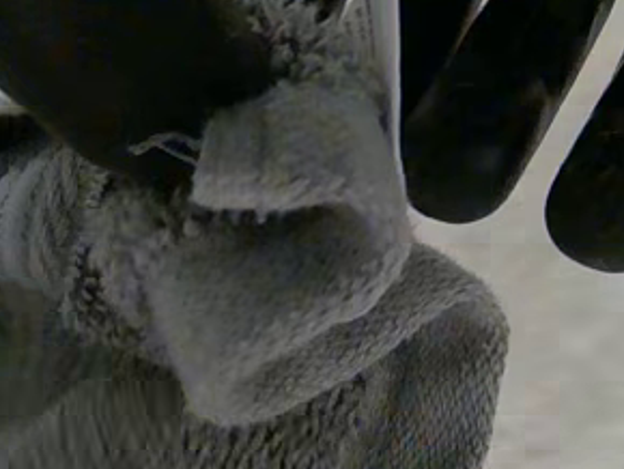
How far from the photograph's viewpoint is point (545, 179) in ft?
2.262

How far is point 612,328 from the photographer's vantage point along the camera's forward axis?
2.103 feet

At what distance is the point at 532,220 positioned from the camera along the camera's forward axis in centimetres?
68.8

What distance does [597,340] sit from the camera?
2.115 feet

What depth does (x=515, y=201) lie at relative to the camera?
697mm
